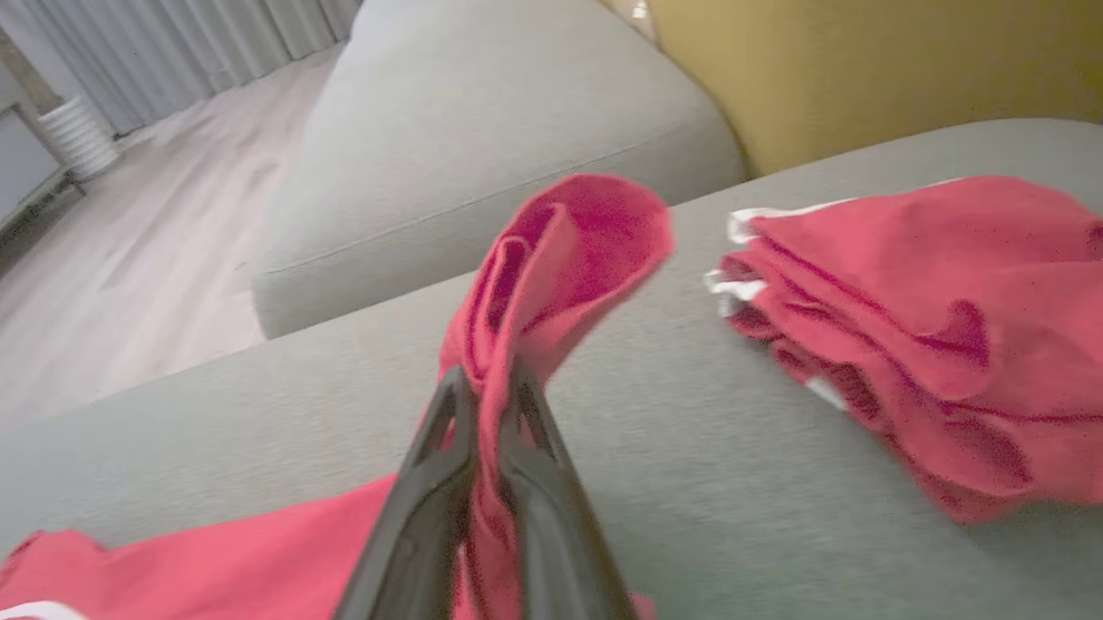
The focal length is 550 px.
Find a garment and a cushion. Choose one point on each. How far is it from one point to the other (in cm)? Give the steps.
Garment: pixel (955, 301), depth ≈ 16.7 cm
Cushion: pixel (499, 95), depth ≈ 65.6 cm
Offset in the image plane ≈ 30.5 cm
Depth offset = 65.6 - 16.7 = 48.9 cm
Total distance = √(offset in the image plane² + depth offset²) = √(30.5² + 48.9²) = 57.6 cm
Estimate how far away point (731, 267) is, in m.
0.244
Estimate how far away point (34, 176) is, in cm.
242.7
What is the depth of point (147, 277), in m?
1.631
